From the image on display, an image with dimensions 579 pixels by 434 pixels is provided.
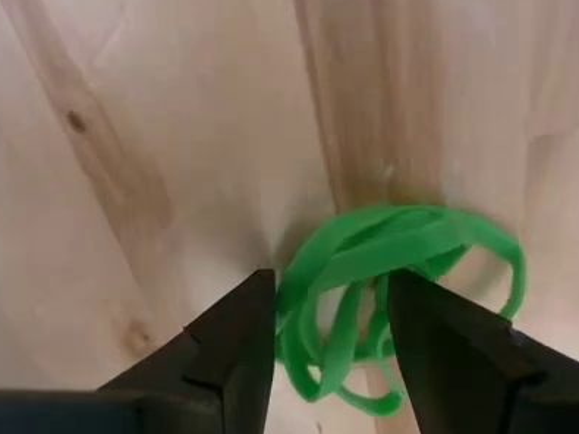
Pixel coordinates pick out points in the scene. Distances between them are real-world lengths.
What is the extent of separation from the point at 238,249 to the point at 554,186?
0.08 meters

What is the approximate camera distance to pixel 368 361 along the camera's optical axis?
0.12 m

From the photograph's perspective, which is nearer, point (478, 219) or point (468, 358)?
point (468, 358)

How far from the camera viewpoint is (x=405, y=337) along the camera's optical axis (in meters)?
0.10

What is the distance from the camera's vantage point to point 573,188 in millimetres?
114

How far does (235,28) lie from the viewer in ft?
0.27

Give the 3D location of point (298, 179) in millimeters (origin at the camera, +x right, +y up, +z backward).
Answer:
(2, 8, -100)

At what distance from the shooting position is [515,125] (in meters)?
0.10

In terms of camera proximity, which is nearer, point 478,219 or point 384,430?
point 478,219

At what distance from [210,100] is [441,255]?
2.42 inches

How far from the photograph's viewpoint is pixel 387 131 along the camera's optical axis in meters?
0.10

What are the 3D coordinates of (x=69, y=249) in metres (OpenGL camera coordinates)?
(-0.046, -0.007, -0.099)

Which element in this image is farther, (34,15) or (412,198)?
(412,198)

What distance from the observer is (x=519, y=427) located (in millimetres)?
57

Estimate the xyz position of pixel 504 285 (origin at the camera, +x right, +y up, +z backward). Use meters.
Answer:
(0.057, -0.018, -0.124)

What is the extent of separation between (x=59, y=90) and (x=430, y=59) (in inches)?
2.73

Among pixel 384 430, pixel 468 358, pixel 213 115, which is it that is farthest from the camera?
pixel 384 430

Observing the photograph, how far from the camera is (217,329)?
7.5 cm

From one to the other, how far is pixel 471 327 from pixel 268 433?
0.278 ft

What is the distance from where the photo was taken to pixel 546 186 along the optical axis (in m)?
0.11

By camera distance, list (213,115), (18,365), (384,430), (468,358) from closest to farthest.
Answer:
(468,358) < (213,115) < (18,365) < (384,430)

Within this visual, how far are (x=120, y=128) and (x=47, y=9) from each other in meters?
0.02
